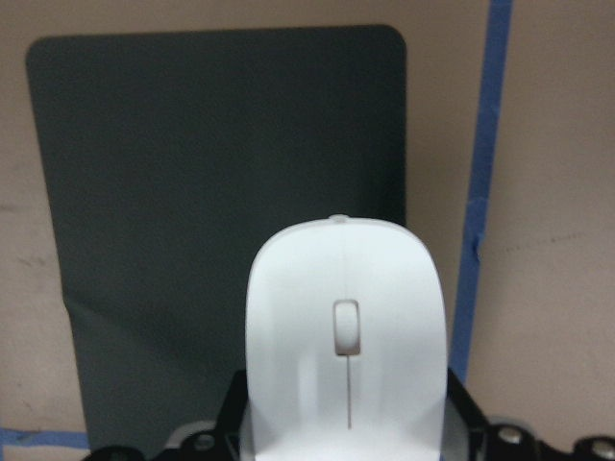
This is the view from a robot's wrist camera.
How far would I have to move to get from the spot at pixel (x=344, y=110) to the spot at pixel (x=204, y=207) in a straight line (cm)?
7.6 cm
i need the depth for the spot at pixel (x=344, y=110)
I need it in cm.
19.6 cm
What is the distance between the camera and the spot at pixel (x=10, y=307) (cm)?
21.2 cm
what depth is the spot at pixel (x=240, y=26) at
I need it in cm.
18.9 cm
